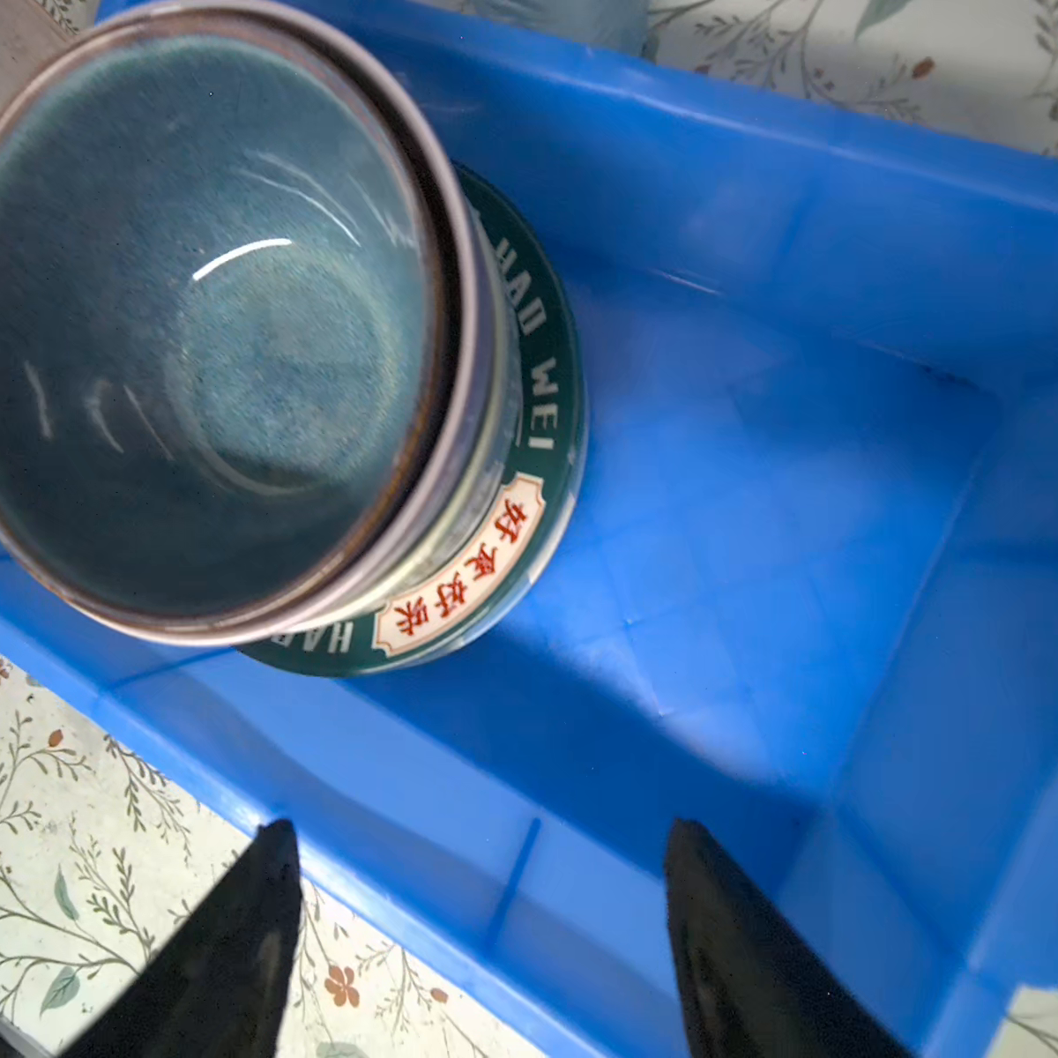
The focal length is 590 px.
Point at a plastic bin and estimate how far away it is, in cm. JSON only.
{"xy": [867, 637], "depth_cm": 22.2}
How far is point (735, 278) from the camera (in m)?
0.225
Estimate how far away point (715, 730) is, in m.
0.235
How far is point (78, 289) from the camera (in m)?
0.182
